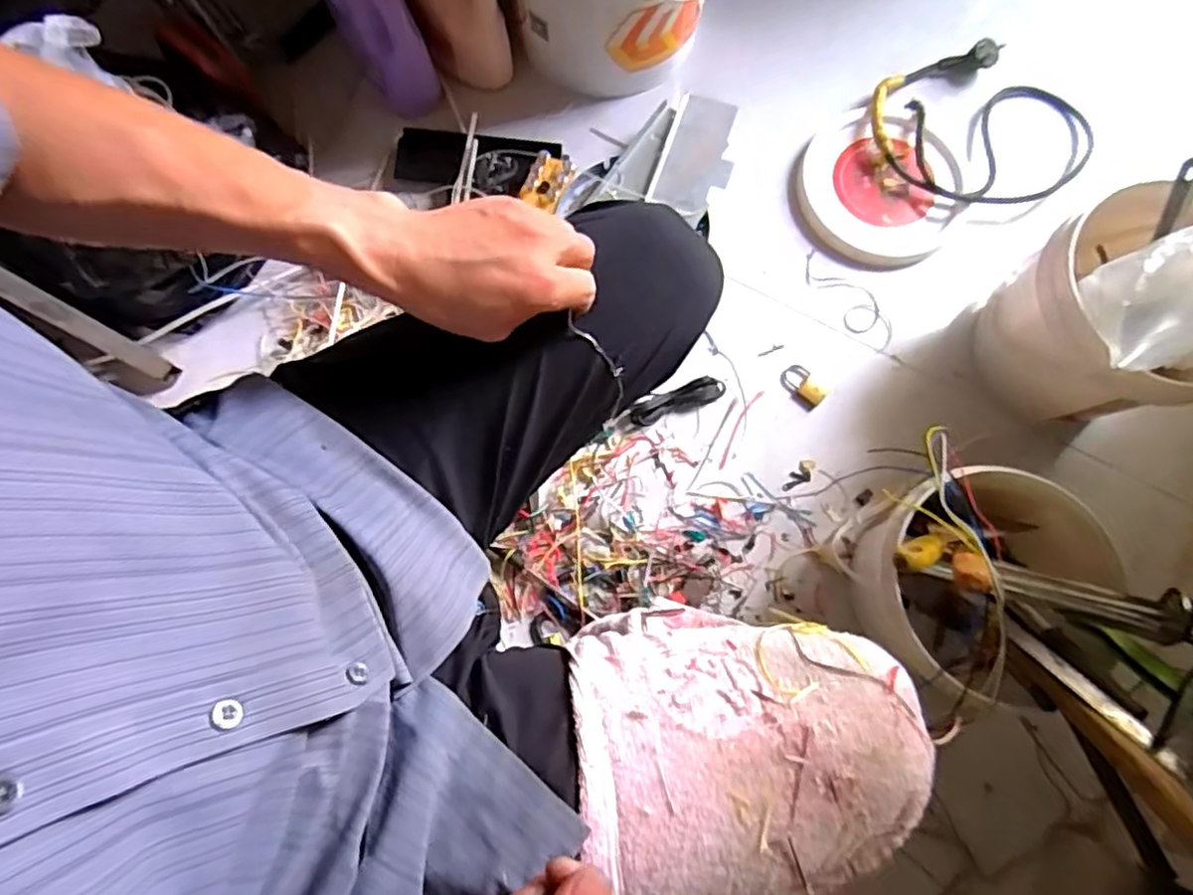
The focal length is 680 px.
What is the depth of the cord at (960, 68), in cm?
92.6
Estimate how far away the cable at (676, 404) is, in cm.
85.4
